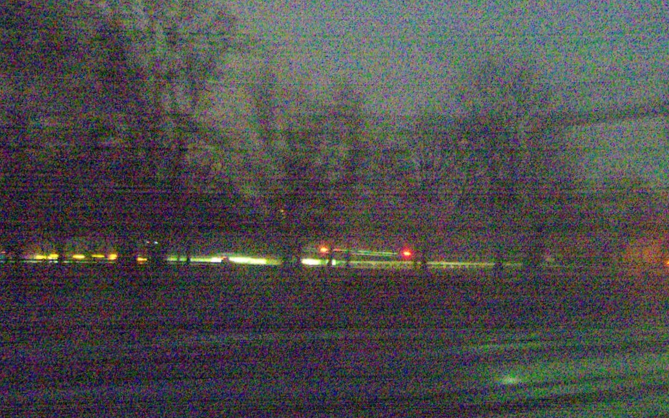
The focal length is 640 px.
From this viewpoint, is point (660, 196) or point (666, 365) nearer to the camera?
point (666, 365)

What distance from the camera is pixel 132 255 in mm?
47469

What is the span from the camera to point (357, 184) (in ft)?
86.9

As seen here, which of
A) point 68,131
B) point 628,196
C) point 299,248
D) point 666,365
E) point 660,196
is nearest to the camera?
point 666,365

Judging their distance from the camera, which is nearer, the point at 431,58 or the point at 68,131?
the point at 431,58

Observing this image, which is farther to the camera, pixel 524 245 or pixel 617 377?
pixel 524 245

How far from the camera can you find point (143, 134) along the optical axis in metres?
25.9

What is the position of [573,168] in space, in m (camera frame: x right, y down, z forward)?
(15.09, -2.47, 39.19)

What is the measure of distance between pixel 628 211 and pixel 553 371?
2902 inches

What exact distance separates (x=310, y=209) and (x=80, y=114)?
868 cm

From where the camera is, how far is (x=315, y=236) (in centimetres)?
2719

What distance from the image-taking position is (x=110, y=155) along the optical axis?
18.8 meters

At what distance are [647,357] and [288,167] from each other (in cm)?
2530

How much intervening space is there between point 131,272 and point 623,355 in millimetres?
46349

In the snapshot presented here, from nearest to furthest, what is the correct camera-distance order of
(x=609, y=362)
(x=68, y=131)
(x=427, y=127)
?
(x=427, y=127)
(x=609, y=362)
(x=68, y=131)

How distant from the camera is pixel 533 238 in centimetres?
2267

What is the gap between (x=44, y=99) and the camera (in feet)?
65.8

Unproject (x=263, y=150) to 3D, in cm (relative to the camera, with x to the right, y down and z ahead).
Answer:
(-267, -214, 2500)

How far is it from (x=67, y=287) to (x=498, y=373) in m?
40.9

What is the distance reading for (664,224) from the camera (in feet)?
221

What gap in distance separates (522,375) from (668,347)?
99 centimetres

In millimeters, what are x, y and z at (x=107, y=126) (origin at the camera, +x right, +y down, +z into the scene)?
(-9311, -3193, 27668)

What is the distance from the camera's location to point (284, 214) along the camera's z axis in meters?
27.6
